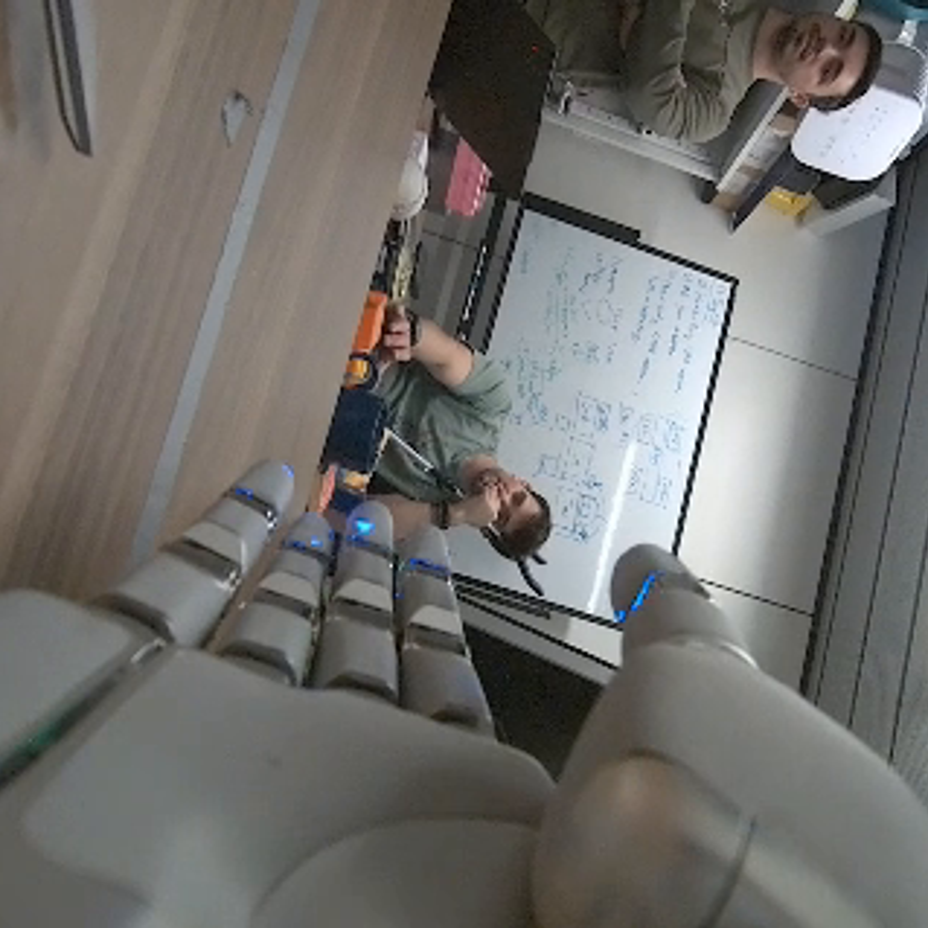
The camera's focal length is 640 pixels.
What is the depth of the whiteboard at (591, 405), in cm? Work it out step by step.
Physical size ~ 119.6 cm
Edge pixels: (547, 596), (630, 245)
Apparent size = sqrt((630 - 547)**2 + (596 - 245)**2) = 361 px
Distance = focal length * physical size / apparent size = 640 * 119.6 / 361 = 212.0 cm
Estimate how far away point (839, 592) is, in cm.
227.5
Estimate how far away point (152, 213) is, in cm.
20.0
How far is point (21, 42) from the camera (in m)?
0.136
